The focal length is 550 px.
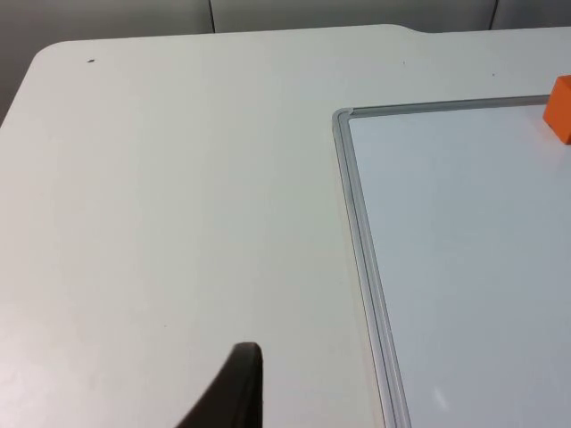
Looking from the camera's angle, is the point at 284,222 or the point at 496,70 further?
the point at 496,70

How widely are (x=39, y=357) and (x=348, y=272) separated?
24.9 centimetres

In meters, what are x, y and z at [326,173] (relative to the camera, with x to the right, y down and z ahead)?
(0.038, -0.051, 0.548)

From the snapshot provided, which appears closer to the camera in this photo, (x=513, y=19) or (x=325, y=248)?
(x=325, y=248)

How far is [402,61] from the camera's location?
26.94 inches

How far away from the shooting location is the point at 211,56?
705 millimetres

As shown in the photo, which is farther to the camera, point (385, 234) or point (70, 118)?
point (70, 118)

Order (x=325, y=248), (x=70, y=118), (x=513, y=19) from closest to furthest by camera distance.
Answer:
(x=325, y=248) → (x=70, y=118) → (x=513, y=19)

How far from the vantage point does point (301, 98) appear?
63.7 centimetres

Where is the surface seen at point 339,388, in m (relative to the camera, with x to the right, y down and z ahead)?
(0.036, 0.118, 0.394)

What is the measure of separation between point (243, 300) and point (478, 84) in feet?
1.310

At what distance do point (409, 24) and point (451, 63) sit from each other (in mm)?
150

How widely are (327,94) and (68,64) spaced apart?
33.1 cm

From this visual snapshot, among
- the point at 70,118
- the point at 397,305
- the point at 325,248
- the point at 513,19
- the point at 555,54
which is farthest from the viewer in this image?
the point at 513,19

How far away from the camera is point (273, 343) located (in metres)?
0.419

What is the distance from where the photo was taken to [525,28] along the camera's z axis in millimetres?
732

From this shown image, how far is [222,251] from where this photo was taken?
482 millimetres

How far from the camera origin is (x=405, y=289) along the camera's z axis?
0.449 m

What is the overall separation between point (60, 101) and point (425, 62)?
43.9 cm

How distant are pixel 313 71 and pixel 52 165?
321 mm

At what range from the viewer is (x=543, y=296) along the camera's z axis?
44.1 cm

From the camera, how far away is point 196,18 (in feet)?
2.604

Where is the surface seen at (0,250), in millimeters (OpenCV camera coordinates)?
(-252, 23, 483)
